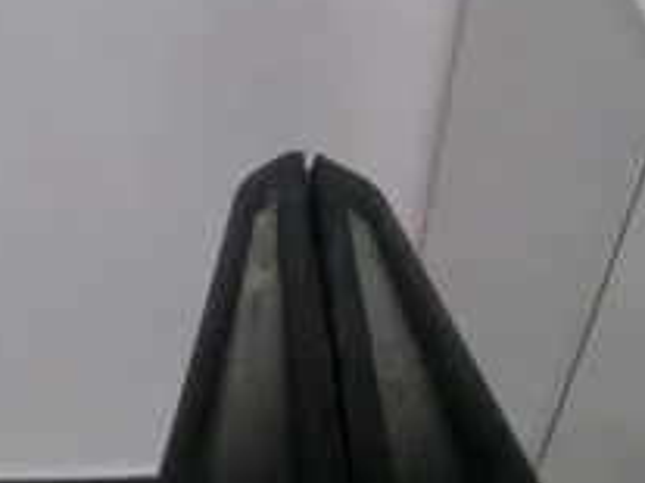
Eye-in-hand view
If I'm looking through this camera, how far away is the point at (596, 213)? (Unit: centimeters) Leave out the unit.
42.6

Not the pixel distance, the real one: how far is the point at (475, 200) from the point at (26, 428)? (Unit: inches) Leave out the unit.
17.2

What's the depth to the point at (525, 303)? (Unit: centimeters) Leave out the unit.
51.7

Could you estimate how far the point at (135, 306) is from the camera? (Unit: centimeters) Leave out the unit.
74.3

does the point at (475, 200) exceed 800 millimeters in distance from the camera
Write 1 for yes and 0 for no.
0

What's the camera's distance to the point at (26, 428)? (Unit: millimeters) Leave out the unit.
821

